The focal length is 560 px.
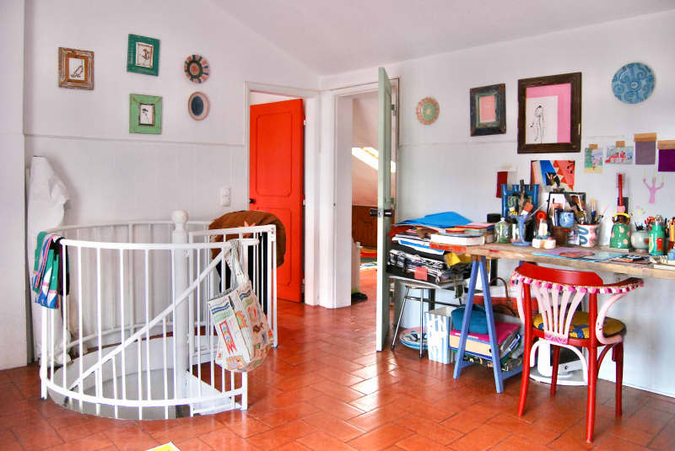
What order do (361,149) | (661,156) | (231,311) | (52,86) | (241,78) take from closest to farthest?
(231,311)
(661,156)
(52,86)
(241,78)
(361,149)

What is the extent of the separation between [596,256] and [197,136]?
3164 millimetres

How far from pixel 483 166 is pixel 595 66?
3.16 feet

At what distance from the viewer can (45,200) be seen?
147 inches

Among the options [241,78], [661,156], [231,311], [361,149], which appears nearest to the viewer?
[231,311]

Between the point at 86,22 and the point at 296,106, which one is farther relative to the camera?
the point at 296,106

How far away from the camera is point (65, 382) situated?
3098mm

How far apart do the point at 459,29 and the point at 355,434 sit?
2.76 m

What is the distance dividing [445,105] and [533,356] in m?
1.93

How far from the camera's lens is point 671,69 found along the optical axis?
3.20 meters

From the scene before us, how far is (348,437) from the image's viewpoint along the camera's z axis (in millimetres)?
2723

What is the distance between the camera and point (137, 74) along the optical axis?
4281 millimetres

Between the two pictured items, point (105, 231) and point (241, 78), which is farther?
point (241, 78)

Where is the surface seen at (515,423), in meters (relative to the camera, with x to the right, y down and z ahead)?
(0.91, 1.02, 2.89)

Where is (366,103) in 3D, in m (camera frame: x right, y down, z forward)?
(0.32, -1.34, 6.16)

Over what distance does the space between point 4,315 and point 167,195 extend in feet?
4.70

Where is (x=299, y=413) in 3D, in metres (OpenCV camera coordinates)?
(-0.20, 1.00, 3.00)

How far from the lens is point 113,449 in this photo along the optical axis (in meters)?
2.58

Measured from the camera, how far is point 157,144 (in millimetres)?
4414

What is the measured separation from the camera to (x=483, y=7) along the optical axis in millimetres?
3600

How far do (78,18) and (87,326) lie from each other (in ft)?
7.20

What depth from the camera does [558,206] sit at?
11.9 feet

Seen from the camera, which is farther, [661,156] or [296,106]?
[296,106]
